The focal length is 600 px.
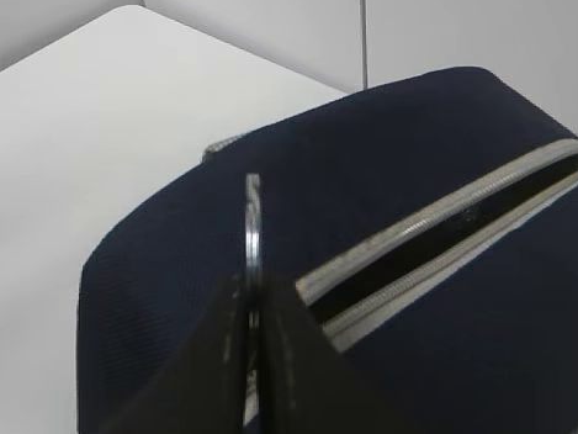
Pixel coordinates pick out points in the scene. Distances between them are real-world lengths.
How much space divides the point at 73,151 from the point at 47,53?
0.778 ft

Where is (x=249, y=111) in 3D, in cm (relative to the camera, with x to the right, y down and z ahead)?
(-4.0, -10.8, 61.5)

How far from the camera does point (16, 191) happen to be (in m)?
0.575

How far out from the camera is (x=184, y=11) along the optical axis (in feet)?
2.661

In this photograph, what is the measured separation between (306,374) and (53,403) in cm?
37.4

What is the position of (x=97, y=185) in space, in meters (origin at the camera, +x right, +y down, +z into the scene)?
(-0.181, -0.030, 0.566)

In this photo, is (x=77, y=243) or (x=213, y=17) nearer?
(x=77, y=243)

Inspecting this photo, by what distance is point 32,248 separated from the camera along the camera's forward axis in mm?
517

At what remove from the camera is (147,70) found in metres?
0.704

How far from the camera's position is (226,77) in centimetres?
67.0

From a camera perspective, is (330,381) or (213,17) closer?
(330,381)

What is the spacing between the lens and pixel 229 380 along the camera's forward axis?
0.268 feet

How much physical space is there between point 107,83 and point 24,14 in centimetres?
19.3

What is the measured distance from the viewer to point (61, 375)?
0.421 metres

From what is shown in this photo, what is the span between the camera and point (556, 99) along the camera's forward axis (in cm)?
47.2

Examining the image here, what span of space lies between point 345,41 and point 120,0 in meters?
0.423

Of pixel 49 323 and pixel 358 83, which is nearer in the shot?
pixel 49 323

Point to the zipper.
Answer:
[425,220]
